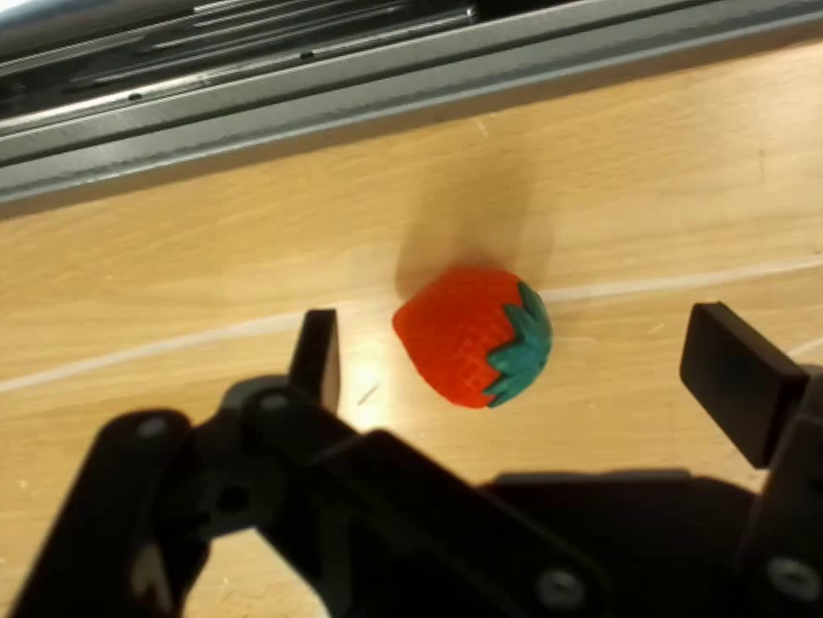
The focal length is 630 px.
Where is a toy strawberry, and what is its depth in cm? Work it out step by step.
Location: (472, 324)
Edges: (423, 377), (535, 292)
Span in pixels = sqrt((535 - 423)^2 + (377 - 292)^2) = 141 px
True span: about 4.0 cm
Depth = focal length * true span / span in pixels = 630 * 4.0 / 141 = 17.9 cm
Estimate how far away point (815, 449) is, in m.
0.09
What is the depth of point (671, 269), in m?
0.20
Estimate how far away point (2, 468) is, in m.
0.24
